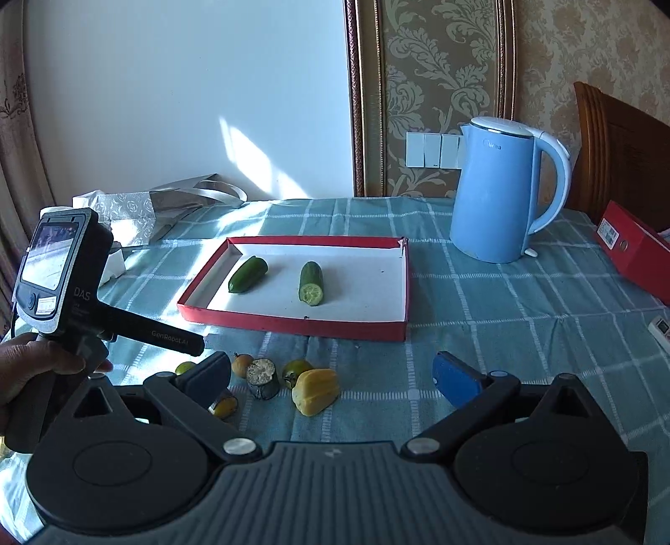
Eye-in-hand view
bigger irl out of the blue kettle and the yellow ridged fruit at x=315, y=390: the blue kettle
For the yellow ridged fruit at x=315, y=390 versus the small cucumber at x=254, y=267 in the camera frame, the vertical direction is down.
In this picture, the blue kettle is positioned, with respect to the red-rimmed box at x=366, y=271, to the right.
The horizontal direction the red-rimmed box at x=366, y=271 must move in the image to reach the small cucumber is left.
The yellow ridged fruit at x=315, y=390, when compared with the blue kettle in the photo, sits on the left.
